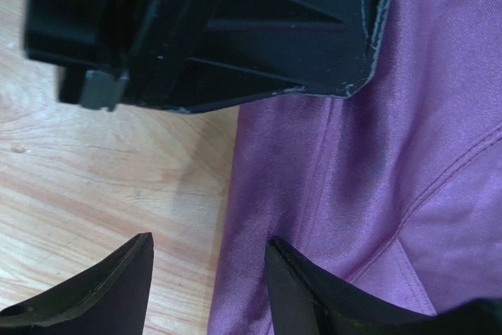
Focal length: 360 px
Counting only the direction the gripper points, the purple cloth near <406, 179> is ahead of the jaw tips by 3.6cm.
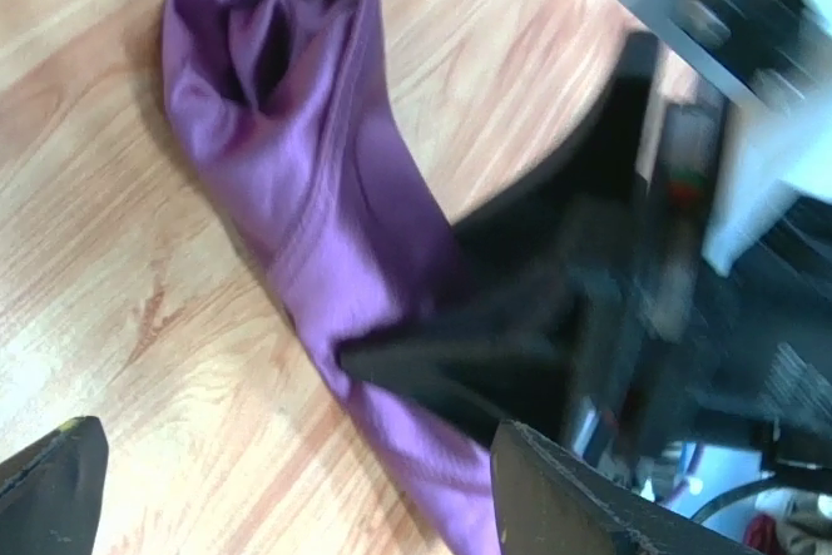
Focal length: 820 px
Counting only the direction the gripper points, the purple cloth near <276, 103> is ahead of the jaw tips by 11.0cm.
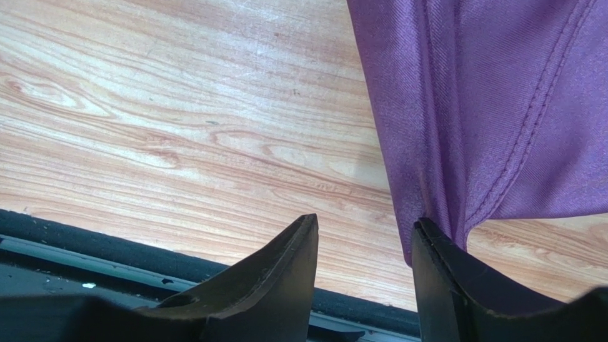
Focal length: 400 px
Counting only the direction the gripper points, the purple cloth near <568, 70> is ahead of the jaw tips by 4.6cm.
